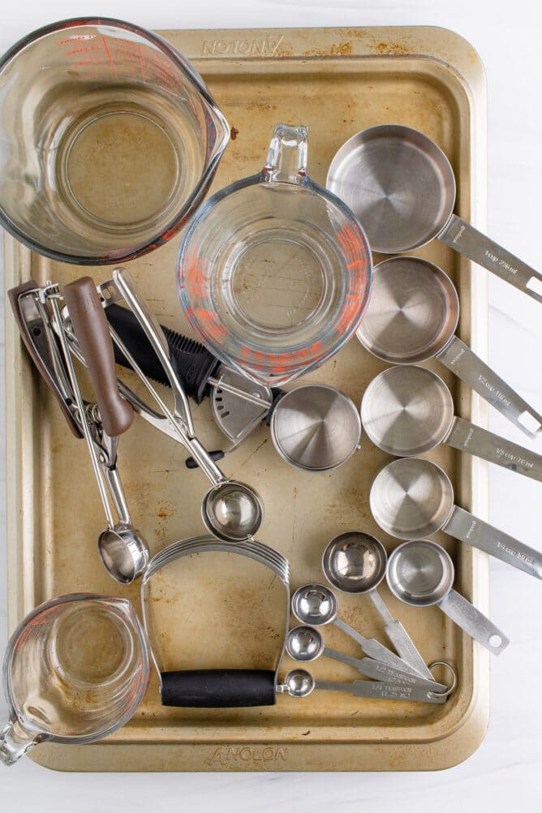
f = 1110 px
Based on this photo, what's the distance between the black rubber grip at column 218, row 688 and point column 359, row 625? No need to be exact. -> I get 95 mm.
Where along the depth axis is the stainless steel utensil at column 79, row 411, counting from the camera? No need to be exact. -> The depth is 672 mm.
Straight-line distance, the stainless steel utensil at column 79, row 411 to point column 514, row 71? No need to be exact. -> About 350 mm, straight-line.
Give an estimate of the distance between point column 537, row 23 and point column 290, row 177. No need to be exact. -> It comes to 210 mm.
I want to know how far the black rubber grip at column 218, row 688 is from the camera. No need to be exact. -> It's about 673 mm away.
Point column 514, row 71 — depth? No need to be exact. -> Somewhere near 710 mm.
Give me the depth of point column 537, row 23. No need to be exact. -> Point column 537, row 23 sits about 709 mm away.
